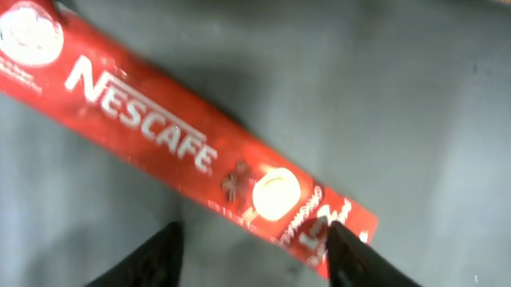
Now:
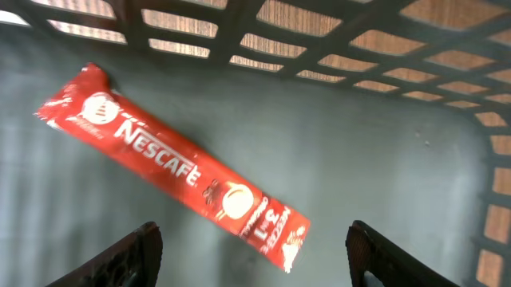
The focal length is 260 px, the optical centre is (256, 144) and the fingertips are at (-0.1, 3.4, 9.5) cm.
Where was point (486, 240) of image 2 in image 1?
out of view
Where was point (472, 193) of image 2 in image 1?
out of view
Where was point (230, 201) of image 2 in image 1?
[263, 194]
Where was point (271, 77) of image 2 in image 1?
out of view
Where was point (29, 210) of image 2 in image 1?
out of view
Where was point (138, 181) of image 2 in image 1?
[120, 165]
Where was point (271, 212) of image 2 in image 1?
[326, 209]
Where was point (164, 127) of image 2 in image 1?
[149, 71]
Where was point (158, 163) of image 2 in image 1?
[147, 136]
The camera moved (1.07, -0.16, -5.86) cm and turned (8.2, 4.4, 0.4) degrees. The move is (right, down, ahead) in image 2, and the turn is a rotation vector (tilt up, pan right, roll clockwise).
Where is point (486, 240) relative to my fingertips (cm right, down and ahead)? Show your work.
In image 1: out of view, so can't triangulate
Depth by eye ≈ 20.0 cm
Right of the camera ≈ 17.9 cm
Down from the camera ≈ 7.5 cm
Offset = (right, down, depth) − fingertips = (17.9, 7.5, 20.0) − (-0.1, 3.4, 9.5) = (18.0, 4.1, 10.5) cm
Between the fingers? no
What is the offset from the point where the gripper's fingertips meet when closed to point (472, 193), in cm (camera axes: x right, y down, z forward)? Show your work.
In image 1: out of view, so can't triangulate
Depth by eye ≈ 20.4 cm
Right of the camera ≈ 17.2 cm
Down from the camera ≈ 3.9 cm
Offset = (right, down, depth) − fingertips = (17.2, 3.9, 20.4) − (-0.1, 3.4, 9.5) = (17.3, 0.5, 10.9) cm
Between the fingers? no
